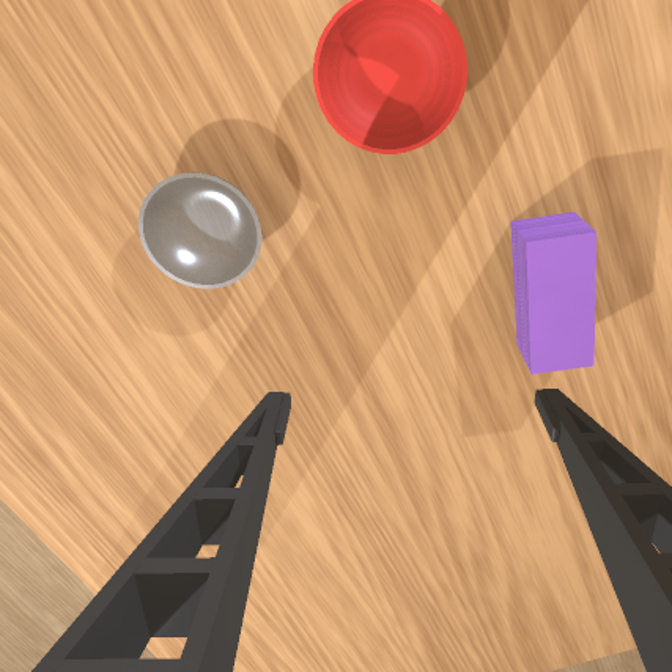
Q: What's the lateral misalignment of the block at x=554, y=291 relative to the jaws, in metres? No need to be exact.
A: 0.11 m to the right
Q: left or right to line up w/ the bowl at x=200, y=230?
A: left
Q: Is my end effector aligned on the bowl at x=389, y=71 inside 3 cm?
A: no
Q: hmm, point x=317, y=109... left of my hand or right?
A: left
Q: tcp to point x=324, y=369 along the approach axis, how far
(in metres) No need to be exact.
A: approximately 0.27 m
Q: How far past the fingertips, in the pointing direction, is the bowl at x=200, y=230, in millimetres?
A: approximately 265 mm
